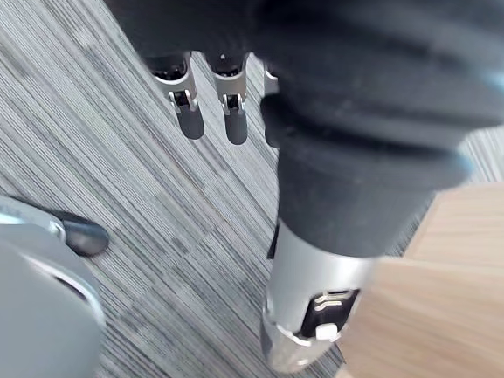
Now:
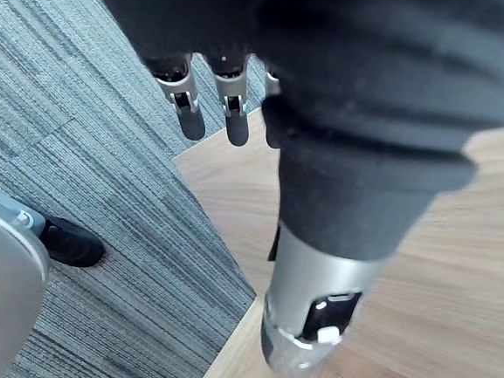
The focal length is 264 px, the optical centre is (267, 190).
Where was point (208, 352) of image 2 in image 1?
out of view
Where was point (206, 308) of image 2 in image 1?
hidden
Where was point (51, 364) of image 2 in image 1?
out of view
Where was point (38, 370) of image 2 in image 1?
out of view
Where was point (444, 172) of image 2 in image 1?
on the gripper
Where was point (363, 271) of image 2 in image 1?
on the gripper
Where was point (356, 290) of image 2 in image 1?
on the gripper
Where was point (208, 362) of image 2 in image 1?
out of view
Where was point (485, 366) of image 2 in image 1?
out of view
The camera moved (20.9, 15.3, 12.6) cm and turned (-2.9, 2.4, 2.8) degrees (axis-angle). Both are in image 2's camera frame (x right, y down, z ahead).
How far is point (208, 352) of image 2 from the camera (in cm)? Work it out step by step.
Same point in image 1: out of view, so can't triangulate
Depth ~ 63.3 cm
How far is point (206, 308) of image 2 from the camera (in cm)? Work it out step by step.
Same point in image 1: hidden, so can't triangulate
Depth ~ 63.7 cm
